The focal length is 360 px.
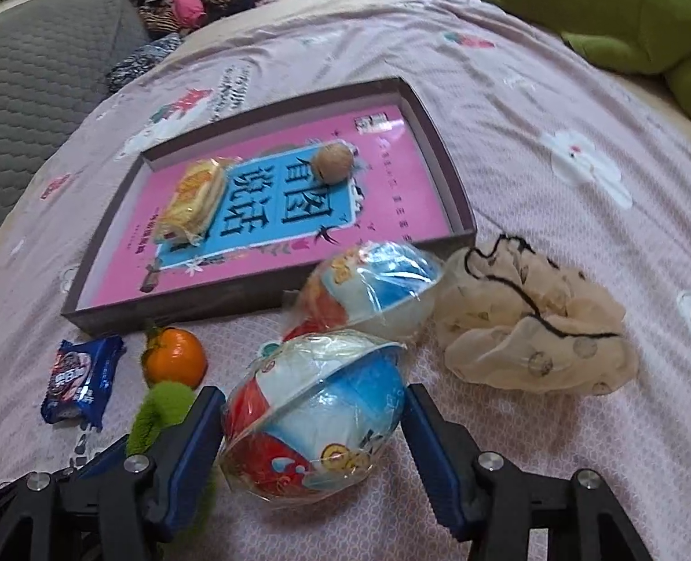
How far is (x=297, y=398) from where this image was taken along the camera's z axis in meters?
0.095

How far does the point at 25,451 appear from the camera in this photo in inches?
6.56

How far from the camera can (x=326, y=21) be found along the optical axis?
59.4 centimetres

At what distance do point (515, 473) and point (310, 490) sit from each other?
0.198 feet

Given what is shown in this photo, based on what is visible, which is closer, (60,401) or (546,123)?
(60,401)

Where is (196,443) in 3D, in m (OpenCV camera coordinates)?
(-0.040, 0.044, 0.083)

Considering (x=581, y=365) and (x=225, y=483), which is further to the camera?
(x=225, y=483)

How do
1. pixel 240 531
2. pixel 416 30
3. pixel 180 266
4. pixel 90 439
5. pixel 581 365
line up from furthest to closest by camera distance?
pixel 416 30, pixel 180 266, pixel 90 439, pixel 240 531, pixel 581 365

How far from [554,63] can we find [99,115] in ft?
2.969

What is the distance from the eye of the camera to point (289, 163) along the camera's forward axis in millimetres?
297

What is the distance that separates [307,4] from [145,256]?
1.117 meters

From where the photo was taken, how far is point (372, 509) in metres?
0.125

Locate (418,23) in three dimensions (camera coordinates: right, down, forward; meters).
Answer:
(0.132, -0.433, 0.477)

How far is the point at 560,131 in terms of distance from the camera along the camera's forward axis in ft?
0.831

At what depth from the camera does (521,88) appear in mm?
306

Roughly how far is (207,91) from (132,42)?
3.732 feet

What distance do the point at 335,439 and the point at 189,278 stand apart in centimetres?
19.1

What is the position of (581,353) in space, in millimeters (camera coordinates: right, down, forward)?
(75, 22, 93)

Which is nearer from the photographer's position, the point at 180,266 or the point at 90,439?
the point at 90,439

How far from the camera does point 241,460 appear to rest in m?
0.096

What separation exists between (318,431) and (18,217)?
2.291 ft

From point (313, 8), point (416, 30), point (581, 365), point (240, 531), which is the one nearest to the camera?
point (581, 365)

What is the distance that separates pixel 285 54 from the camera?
1.625ft
